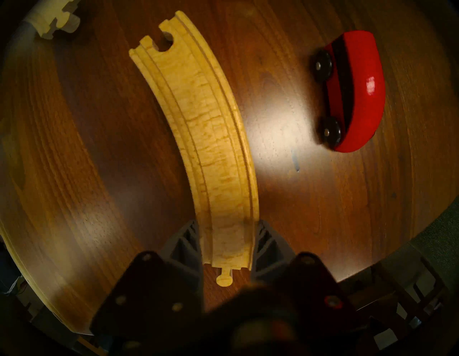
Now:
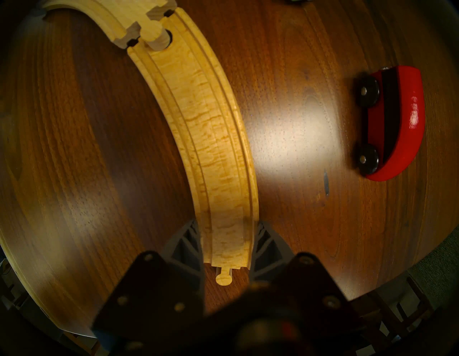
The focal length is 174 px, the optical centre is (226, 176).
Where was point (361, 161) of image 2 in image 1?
[325, 134]
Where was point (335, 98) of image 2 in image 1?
[293, 77]
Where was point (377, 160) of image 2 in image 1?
[339, 130]
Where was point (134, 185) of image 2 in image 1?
[120, 180]
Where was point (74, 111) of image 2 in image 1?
[64, 122]
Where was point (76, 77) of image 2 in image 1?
[62, 92]
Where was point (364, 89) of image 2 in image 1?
[318, 64]
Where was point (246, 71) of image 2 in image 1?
hidden
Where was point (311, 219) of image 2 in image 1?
[286, 197]
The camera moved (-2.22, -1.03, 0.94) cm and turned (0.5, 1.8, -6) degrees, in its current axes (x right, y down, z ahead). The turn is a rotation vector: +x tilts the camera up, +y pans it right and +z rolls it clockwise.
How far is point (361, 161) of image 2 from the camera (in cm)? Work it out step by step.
In image 1: (325, 134)
Lens distortion: too large to triangulate
Estimated depth ≈ 10.3 cm
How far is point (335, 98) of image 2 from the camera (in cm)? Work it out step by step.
In image 1: (293, 77)
Lens distortion: too large to triangulate
Estimated depth ≈ 10.2 cm
